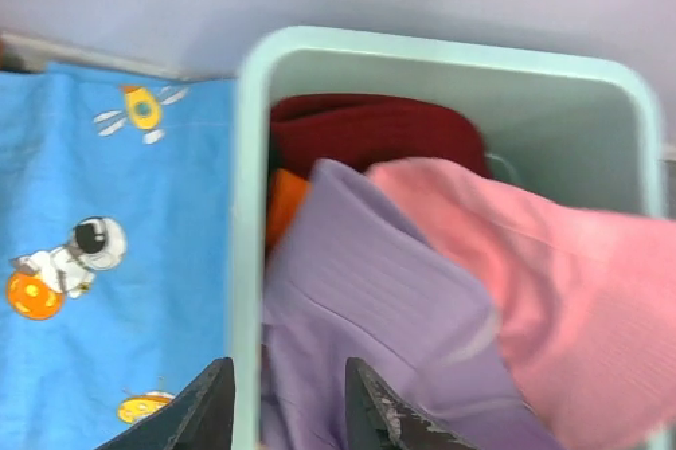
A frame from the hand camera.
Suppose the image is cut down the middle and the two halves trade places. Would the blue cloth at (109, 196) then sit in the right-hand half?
yes
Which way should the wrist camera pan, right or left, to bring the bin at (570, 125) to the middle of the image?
right
